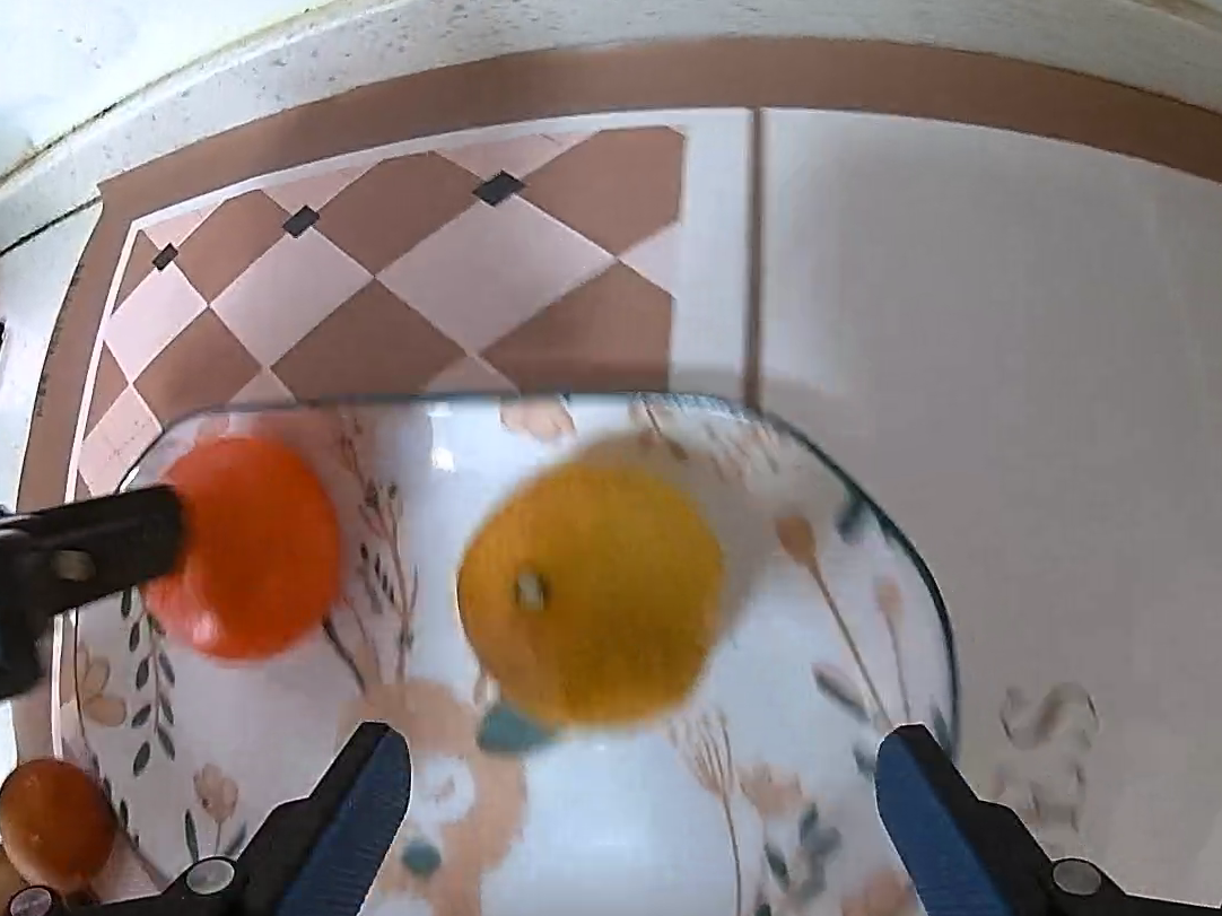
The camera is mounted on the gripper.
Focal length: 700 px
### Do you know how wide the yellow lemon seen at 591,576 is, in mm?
52 millimeters

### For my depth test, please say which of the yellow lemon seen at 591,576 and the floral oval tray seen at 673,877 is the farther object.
the floral oval tray

